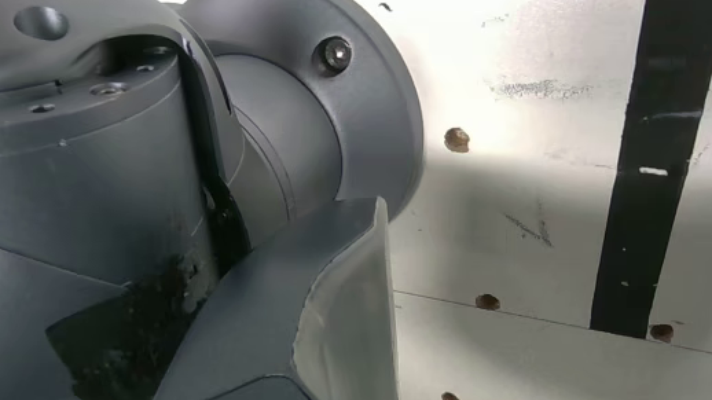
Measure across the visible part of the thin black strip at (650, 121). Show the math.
Physical span ≈ 2.0 cm
Opposite edges: (625, 117), (697, 131)
Span in the image = √((697 − 625)² + (131 − 117)²) = 73 px
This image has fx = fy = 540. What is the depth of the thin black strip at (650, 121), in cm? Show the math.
Depth = focal length × physical span / span in the image = 540 × 2.0 / 73 = 14.8 cm
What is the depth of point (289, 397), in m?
0.07
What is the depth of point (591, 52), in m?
0.15
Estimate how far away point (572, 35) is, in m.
0.15
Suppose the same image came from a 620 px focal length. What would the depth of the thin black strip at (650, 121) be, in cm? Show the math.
Depth = focal length × physical span / span in the image = 620 × 2.0 / 73 = 17.0 cm
